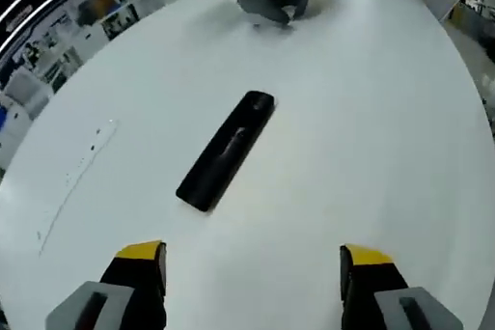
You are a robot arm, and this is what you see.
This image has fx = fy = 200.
Judging by the image, how wide do you think the black remote control at (226, 151) is, in m? 0.042
Depth estimate for the black remote control at (226, 151), please. Use m. 0.204
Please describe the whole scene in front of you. I'm looking down at a white table with a long black object lying diagonally near the middle and a thin streak with some specks on the left. Two gripper fingers in black and gray with yellow tips reach in from the bottom, and part of a dark gray object shows at the top. Beyond the table's curved edges there is a cluttered, indistinct background.
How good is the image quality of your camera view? The picture is a bit soft and low in detail, with wide-angle distortion, and the background is hard to make out.
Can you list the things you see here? I see a white tabletop, a long black object lying on it, two gripper fingers with yellow tips, a dark gray object at the top edge, and a cluttered background.
